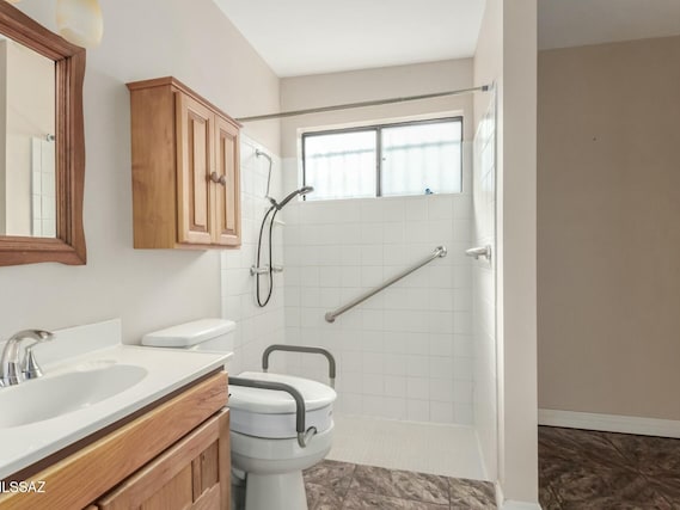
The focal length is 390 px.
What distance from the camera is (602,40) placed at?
2.49m

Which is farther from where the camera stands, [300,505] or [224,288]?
[224,288]

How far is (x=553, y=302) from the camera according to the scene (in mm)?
2595

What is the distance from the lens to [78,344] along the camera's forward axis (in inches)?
47.0

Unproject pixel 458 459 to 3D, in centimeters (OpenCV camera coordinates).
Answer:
(66, 115, 221)

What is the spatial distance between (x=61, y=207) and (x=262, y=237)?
4.65 feet

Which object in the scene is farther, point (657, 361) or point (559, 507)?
point (657, 361)

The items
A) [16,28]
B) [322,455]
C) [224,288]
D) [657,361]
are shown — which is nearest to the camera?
[16,28]

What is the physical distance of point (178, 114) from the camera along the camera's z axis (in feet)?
4.62

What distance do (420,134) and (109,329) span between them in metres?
2.38

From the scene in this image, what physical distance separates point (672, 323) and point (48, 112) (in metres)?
3.33

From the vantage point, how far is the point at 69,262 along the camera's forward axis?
3.86ft

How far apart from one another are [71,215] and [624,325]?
9.90ft

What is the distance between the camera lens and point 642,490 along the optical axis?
1926mm

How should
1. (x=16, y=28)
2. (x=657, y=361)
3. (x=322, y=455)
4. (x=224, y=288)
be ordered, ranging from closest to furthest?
(x=16, y=28) < (x=322, y=455) < (x=224, y=288) < (x=657, y=361)

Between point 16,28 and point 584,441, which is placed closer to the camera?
point 16,28

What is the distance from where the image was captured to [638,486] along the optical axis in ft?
6.41

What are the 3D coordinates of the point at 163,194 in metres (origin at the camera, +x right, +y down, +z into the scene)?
(-0.66, -0.23, 1.42)

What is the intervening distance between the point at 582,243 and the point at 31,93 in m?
2.89

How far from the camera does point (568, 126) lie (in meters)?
2.56

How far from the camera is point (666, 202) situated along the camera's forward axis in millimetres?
2475

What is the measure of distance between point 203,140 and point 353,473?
1799 millimetres

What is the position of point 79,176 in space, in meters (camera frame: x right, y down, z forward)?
(-0.84, -0.25, 1.22)
